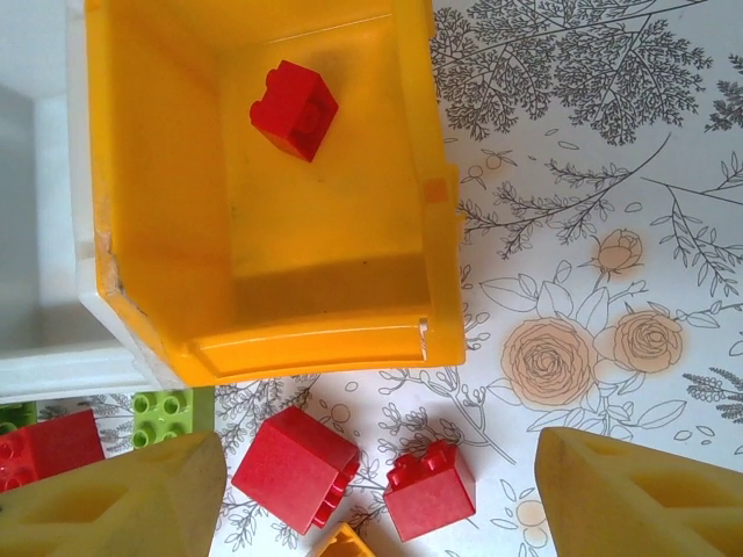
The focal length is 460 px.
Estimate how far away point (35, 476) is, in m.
0.203
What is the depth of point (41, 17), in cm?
20.8
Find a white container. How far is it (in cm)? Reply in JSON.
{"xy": [58, 351], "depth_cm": 20.0}
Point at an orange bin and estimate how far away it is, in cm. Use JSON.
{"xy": [253, 261], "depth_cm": 22.3}
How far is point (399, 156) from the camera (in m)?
0.214
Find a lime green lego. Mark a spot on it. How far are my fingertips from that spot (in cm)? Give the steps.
Where the fingertips would meet: pixel (380, 450), depth: about 9.3 cm
Lime green lego: pixel (166, 414), depth: about 20.8 cm
Forward = object depth - fingertip depth = 20.8 - 9.3 = 11.5 cm
Right of the fingertips: about -9.7 cm
Down from the fingertips: about 2.7 cm
Distance = sqrt(forward^2 + right^2 + down^2) = sqrt(11.5^2 + (-9.7)^2 + 2.7^2) = 15.3 cm
